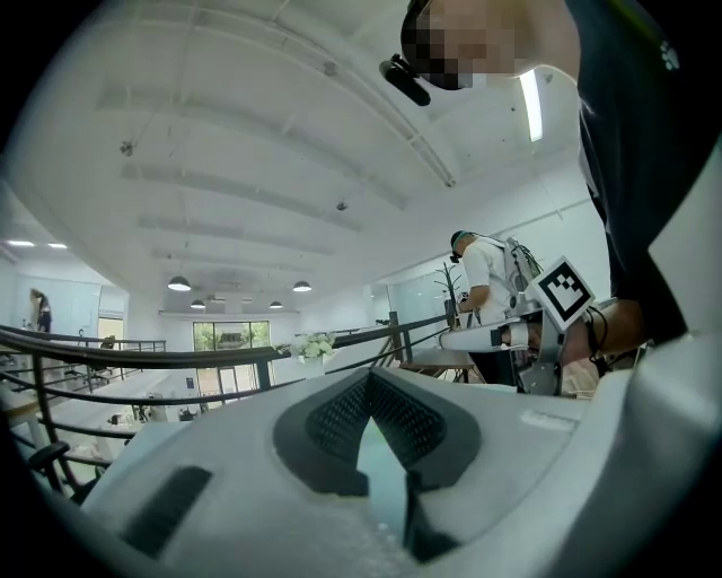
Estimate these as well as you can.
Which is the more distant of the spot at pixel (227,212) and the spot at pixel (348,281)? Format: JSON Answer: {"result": "spot at pixel (348,281)"}
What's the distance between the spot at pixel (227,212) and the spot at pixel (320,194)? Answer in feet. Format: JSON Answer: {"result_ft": 6.8}
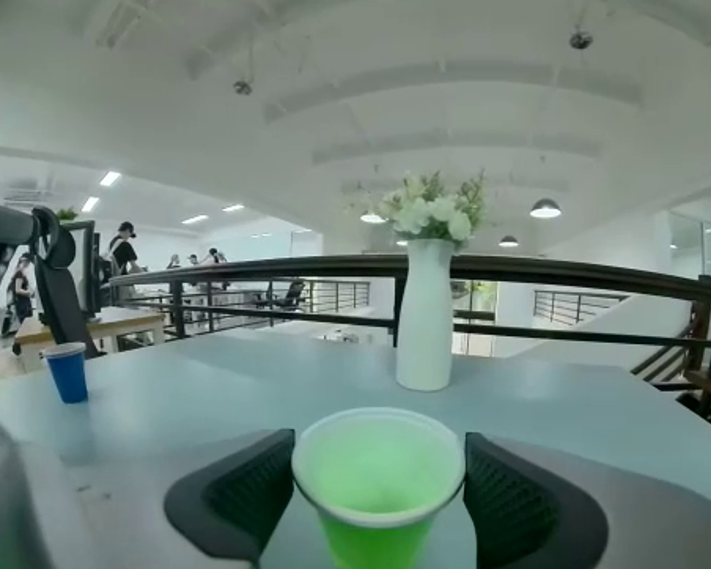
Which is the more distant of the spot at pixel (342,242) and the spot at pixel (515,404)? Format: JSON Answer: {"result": "spot at pixel (342,242)"}
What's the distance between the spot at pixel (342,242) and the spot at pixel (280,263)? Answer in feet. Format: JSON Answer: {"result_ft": 18.7}
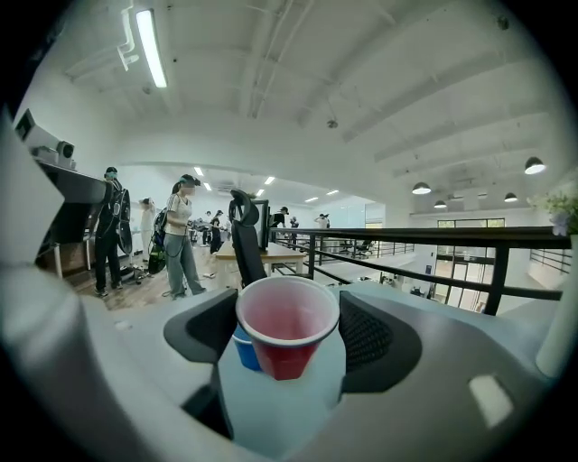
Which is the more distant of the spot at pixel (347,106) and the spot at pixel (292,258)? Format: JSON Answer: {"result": "spot at pixel (347,106)"}
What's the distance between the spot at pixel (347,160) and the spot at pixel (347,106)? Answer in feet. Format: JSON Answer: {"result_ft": 5.2}
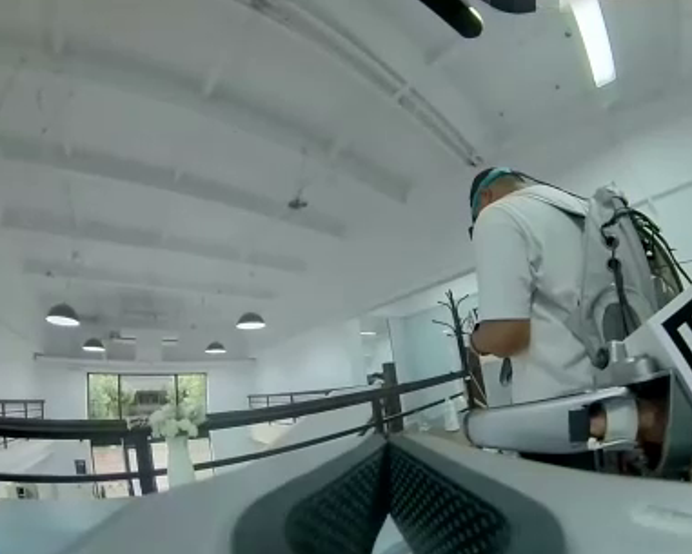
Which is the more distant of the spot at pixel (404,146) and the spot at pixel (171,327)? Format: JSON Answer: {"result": "spot at pixel (171,327)"}
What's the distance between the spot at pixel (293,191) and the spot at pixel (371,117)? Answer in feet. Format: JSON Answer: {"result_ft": 5.1}
